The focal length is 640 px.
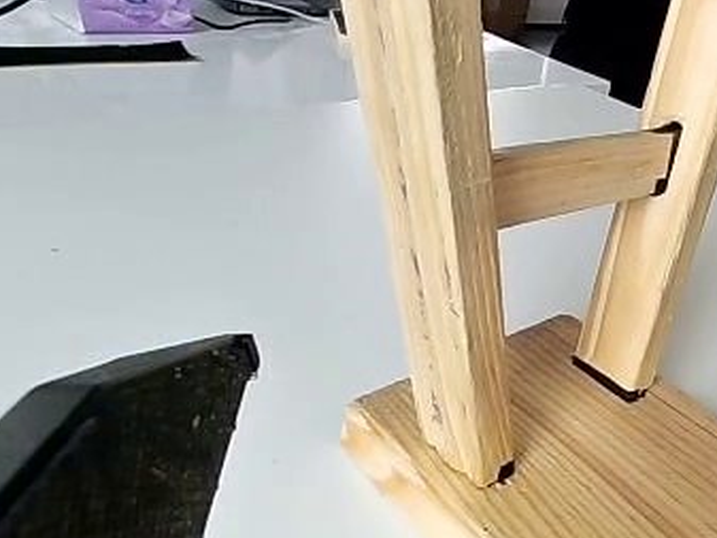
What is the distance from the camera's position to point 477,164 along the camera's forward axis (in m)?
0.178

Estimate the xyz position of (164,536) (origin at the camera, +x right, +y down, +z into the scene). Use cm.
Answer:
(-2.2, 3.1, 7.9)

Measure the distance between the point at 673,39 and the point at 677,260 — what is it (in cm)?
8.1

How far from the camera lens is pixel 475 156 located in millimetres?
177

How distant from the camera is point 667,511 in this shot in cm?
21.4

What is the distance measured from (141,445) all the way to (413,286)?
0.136 metres

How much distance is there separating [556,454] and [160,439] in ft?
0.628

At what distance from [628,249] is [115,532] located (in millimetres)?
222

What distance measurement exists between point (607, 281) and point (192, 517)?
0.214m

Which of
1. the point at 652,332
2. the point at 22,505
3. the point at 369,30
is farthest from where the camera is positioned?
the point at 652,332

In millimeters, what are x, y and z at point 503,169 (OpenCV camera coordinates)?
(44, -31, 193)

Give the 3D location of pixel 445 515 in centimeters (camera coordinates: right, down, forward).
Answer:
(3.0, 8.6, 21.8)

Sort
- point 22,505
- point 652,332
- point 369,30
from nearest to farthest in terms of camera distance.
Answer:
point 22,505
point 369,30
point 652,332

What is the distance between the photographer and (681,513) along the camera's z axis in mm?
213

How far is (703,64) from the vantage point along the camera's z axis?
21.1 centimetres

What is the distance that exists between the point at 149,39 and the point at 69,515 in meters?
0.814

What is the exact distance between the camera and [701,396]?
1.011ft

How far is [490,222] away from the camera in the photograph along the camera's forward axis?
0.187 meters

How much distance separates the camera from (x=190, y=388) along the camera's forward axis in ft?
0.285

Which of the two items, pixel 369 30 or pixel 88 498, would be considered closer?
pixel 88 498

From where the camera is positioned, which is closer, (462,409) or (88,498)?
(88,498)

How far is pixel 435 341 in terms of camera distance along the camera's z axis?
0.209 meters
